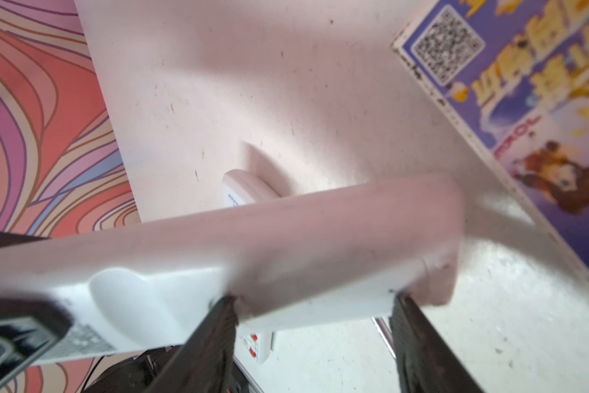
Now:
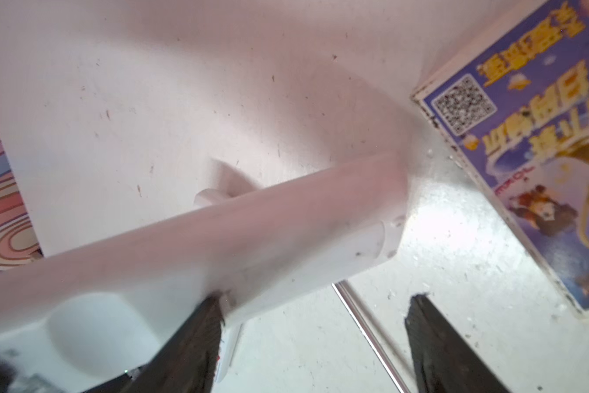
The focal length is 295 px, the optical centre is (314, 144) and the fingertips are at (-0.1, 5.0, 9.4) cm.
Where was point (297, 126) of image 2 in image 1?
[305, 101]
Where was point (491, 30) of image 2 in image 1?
out of view
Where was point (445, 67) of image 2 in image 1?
[422, 2]
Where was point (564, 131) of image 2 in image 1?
[577, 61]
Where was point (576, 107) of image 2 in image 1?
out of view
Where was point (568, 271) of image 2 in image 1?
out of view
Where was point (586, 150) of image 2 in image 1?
out of view
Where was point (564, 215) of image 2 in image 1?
out of view
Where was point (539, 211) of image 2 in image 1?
[554, 177]
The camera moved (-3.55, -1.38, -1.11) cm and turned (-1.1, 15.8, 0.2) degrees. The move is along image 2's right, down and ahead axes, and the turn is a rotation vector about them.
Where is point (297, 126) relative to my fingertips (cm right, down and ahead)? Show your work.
Match in image 1: (305, 101)
Lens distortion: small
With the camera's turn undone = (305, 101) rotated by (1.1, -15.8, -0.2) degrees = (220, 93)
Shift in x = 220 − 297 = -77 px
Pixels from centre = 220 − 314 = -94 px
Depth = (focal length × move right − pixels from centre × move ahead) / shift = (295 × (-3.55) − (-94) × (-1.11)) / (-77) = (-1047.25 − 104.34) / (-77) = -1151.59 / (-77) = 15.0 cm
Right of the camera = (x − centre x) × depth / focal length = (297 − 314) × 15.0 / 295 = -0.9 cm
Down from the camera = (y − centre y) × depth / focal length = (126 − 144) × 15.0 / 295 = -0.9 cm
Offset = (right, down, depth) − fingertips = (-0.9, -0.9, 15.0) − (-0.1, 5.0, 9.4) = (-0.8, -5.9, 5.6) cm
Is that point where the fingertips would close? no
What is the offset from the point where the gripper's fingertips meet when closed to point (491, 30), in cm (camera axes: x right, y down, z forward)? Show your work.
Match in image 1: out of view, so can't triangulate
Estimated depth ≈ 8.7 cm
Right of the camera ≈ 5.2 cm
Down from the camera ≈ -3.1 cm
Offset = (right, down, depth) − fingertips = (5.2, -3.1, 8.7) − (-0.1, 5.0, 9.4) = (5.3, -8.1, -0.7) cm
Is that point where the fingertips would close? no
